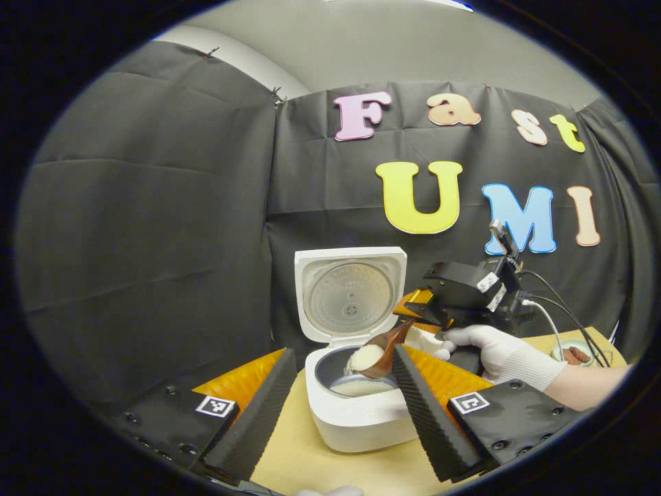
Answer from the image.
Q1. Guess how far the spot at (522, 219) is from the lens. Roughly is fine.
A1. About 26 inches.

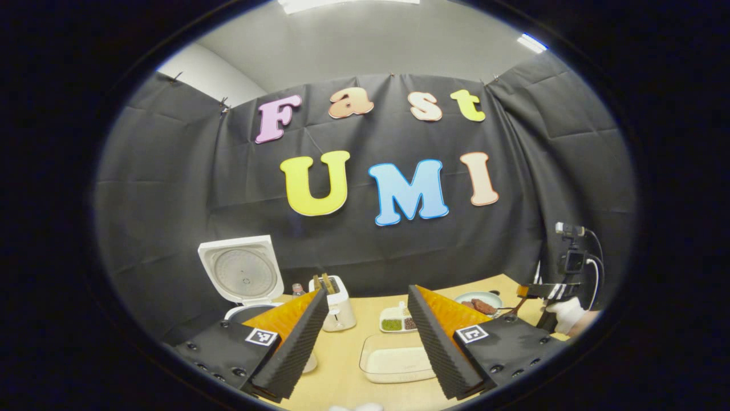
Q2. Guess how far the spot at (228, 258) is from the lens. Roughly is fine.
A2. About 17 inches.

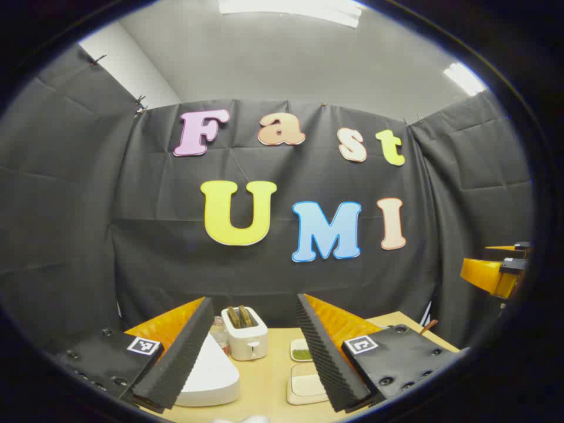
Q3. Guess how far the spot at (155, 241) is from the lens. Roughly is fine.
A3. About 31 inches.

